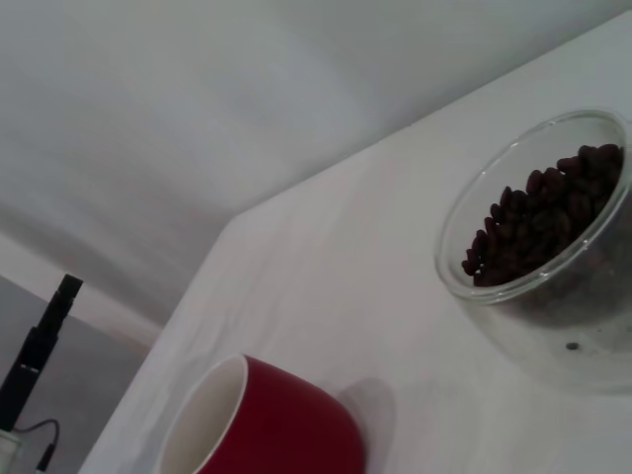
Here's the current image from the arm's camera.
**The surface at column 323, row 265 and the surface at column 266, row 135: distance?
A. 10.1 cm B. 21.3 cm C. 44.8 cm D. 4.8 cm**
B. 21.3 cm

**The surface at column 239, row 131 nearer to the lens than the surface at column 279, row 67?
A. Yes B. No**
B. No

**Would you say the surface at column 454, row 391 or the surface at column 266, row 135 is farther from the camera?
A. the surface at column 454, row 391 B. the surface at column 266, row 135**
B. the surface at column 266, row 135

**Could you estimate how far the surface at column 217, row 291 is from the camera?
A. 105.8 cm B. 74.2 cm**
B. 74.2 cm

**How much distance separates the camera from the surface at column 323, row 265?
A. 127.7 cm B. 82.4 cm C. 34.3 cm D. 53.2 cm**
D. 53.2 cm

